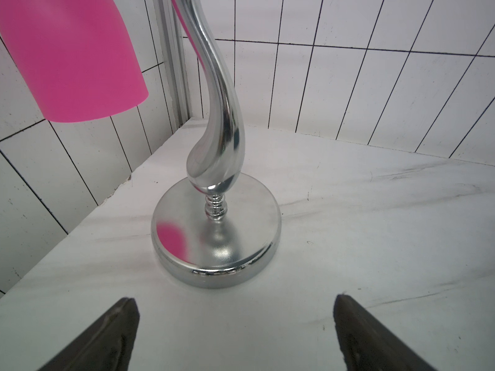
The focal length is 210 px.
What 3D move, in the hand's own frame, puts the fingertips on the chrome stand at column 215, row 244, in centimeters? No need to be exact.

Left: 1 cm, down: 5 cm, forward: 10 cm.

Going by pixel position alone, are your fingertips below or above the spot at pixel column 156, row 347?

Above.

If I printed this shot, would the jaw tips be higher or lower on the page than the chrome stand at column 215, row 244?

Lower.

